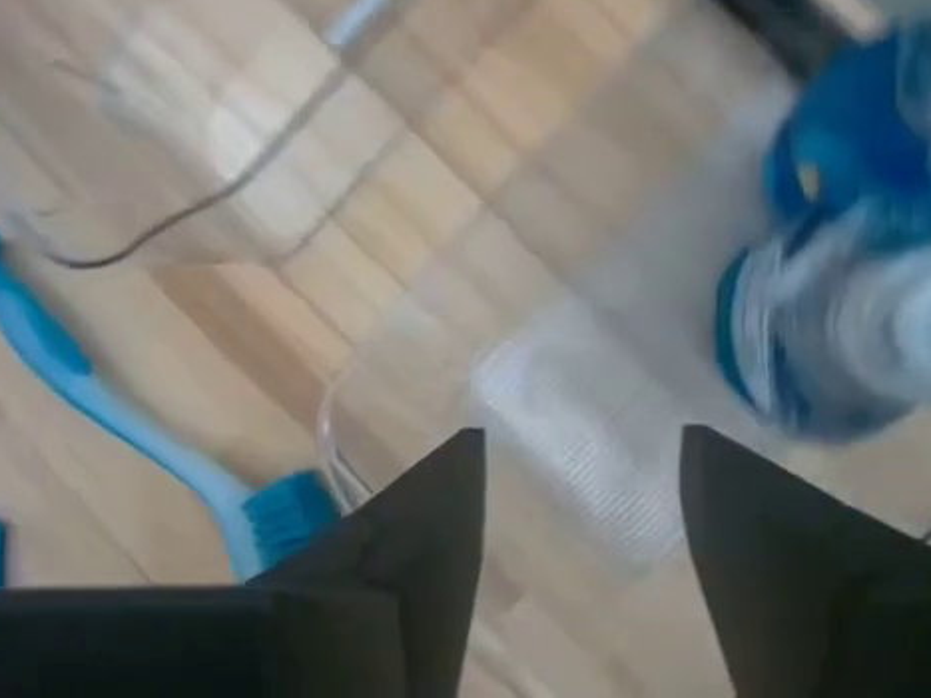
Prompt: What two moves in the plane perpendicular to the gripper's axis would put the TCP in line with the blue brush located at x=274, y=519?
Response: Left by 0.124 meters / down by 0.118 meters

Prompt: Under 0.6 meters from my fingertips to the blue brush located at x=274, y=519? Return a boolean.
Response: True

